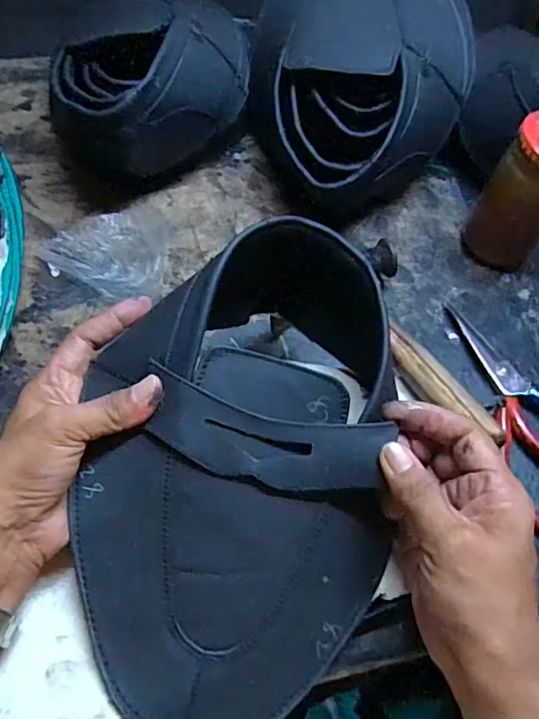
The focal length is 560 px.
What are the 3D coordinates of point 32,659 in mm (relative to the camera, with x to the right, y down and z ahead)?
(-120, 152, 281)

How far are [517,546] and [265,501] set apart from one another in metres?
0.12

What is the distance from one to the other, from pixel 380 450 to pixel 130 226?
29.3 cm

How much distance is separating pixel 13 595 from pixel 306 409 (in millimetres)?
173

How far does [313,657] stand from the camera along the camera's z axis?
0.29 meters

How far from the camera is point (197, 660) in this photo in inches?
11.20

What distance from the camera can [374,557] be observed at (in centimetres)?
32.2

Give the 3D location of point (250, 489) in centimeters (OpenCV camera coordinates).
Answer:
(-1.0, 6.8, 29.5)

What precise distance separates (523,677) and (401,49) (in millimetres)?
435

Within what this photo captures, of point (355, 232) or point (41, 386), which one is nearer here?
point (41, 386)

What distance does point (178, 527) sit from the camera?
0.959 ft

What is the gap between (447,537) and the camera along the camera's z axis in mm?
257

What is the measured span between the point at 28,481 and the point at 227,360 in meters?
0.12

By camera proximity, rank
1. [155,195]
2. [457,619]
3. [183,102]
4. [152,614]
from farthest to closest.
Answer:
[155,195] > [183,102] > [152,614] > [457,619]

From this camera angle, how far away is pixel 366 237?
19.46 inches

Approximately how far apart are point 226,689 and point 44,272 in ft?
1.06

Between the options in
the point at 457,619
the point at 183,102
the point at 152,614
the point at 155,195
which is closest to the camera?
the point at 457,619

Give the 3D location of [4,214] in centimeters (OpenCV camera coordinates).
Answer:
(-18.3, -9.9, 37.8)

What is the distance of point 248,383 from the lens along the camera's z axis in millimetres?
300

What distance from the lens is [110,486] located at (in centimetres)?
29.6

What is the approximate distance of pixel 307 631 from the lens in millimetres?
295

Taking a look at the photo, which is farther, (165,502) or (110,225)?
(110,225)

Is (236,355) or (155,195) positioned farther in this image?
(155,195)
